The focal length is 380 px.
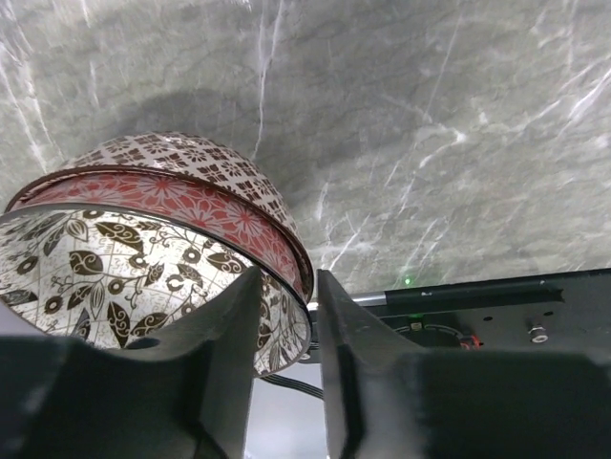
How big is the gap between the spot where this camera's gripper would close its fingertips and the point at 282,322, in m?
0.026

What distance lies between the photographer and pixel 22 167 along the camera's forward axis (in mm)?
186

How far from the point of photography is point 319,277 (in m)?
0.130

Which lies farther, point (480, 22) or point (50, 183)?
point (480, 22)

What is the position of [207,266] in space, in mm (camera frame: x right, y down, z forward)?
(-48, 17, 186)

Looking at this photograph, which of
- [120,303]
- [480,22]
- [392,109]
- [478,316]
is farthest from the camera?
[478,316]

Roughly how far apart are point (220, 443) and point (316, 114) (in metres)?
0.128

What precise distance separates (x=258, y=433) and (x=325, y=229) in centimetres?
42.5

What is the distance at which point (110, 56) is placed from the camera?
5.69 inches

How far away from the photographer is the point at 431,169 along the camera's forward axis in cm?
18.1

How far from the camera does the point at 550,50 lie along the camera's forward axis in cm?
13.9

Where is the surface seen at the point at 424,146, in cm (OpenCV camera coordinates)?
(5.6, -3.9, 17.2)

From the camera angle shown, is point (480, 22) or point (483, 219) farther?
point (483, 219)

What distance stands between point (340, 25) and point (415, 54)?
0.031 m

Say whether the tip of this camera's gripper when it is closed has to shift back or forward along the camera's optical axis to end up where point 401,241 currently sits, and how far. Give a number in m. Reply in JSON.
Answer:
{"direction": "forward", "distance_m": 0.072}

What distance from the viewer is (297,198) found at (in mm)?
197

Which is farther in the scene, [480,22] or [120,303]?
[120,303]

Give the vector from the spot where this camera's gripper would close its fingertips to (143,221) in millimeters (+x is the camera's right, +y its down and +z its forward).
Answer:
(-66, -22, 18)

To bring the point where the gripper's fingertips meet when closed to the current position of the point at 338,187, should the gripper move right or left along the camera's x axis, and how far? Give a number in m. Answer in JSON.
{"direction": "right", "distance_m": 0.023}

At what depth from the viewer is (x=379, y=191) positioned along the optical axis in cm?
19.3

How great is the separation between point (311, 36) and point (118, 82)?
81 millimetres

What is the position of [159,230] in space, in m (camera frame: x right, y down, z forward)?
(-0.067, 0.000, 0.174)

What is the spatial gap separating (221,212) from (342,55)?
0.265ft

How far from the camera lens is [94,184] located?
0.335 feet

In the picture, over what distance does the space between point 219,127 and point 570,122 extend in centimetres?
15.4

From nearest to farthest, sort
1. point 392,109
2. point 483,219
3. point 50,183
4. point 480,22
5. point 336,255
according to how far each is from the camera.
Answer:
1. point 50,183
2. point 480,22
3. point 392,109
4. point 483,219
5. point 336,255

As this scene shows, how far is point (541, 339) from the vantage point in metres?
0.284
